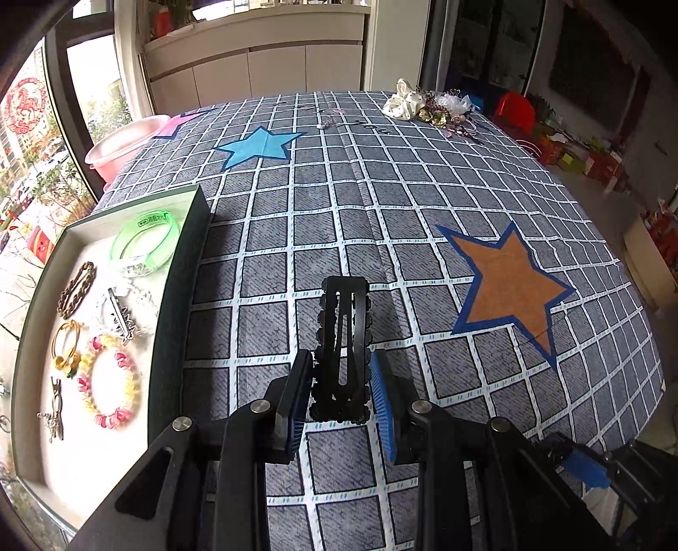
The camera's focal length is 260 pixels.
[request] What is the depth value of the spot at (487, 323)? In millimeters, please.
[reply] ~169 millimeters.
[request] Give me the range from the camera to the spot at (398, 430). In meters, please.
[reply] ~0.071 meters.
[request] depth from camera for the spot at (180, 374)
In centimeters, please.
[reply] ~13.8 centimeters.
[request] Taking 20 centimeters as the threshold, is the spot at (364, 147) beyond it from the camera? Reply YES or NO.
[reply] YES.
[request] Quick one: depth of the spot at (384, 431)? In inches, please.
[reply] ~3.0 inches.
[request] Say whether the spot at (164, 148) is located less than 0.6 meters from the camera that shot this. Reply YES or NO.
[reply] YES.
